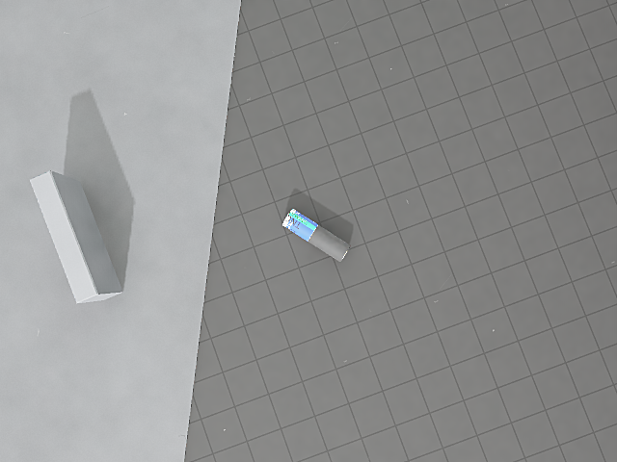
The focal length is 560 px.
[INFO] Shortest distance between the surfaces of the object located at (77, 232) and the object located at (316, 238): 12.7 centimeters
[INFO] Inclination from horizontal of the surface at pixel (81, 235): 90 degrees
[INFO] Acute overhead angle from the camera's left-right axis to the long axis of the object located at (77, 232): 67 degrees
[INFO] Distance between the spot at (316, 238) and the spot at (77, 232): 16.2 centimeters
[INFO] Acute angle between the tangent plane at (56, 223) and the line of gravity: 90 degrees
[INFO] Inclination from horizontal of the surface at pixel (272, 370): 0 degrees
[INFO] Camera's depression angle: 86 degrees
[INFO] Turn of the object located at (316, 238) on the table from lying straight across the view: 33 degrees
